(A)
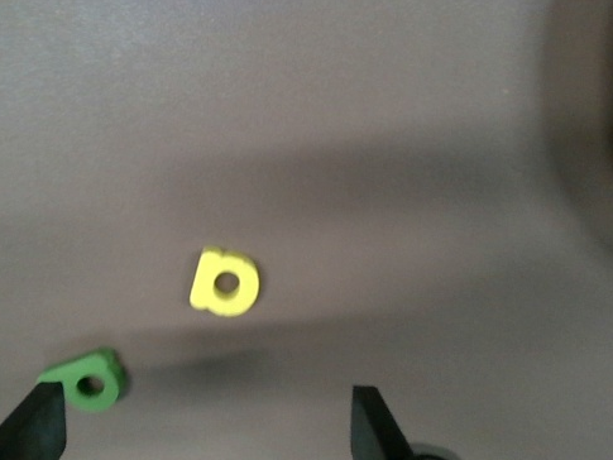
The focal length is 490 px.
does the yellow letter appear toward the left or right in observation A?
left
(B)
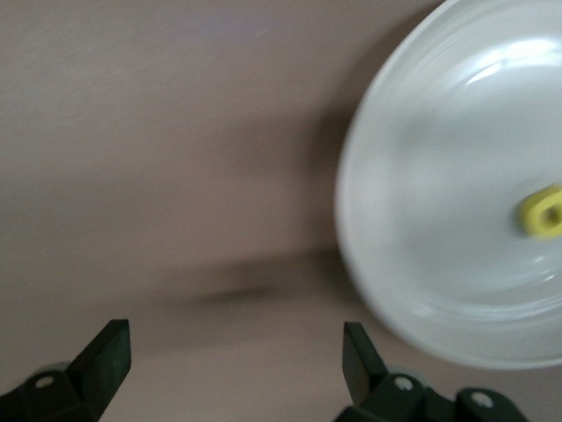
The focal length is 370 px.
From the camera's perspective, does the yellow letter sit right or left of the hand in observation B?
right
